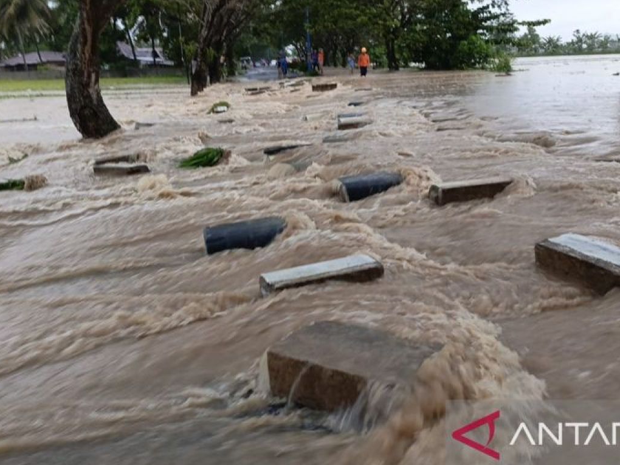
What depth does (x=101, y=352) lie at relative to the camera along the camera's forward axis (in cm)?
172

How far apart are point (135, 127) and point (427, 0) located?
16525 mm

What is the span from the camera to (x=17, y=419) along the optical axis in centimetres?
139

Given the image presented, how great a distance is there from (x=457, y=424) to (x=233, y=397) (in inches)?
20.0

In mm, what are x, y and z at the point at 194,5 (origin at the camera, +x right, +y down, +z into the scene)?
(-4719, -9265, 24679)

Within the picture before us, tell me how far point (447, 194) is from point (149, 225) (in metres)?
1.52

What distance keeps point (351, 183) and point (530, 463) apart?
2.30 m

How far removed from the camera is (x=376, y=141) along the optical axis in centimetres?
514

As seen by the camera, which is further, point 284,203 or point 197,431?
point 284,203

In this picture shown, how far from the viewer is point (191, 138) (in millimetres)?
6870

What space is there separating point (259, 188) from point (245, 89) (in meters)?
15.6

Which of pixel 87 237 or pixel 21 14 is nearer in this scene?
pixel 87 237

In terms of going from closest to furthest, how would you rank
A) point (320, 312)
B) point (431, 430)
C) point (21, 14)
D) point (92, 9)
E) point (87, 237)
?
point (431, 430) < point (320, 312) < point (87, 237) < point (92, 9) < point (21, 14)

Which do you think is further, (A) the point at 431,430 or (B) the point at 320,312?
(B) the point at 320,312

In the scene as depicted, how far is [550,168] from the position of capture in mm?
3448

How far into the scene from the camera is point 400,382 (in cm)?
120

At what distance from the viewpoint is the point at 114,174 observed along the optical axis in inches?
192

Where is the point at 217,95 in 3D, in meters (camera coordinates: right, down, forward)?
(-2.42, -3.59, 15.91)

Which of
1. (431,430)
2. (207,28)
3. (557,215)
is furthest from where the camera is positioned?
(207,28)

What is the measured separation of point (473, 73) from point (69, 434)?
20.2 metres

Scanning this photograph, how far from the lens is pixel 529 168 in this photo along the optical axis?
3.48 m

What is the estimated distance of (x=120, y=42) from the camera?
47990 mm

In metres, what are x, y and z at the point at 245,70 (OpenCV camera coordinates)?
(-4.84, -12.21, 45.70)
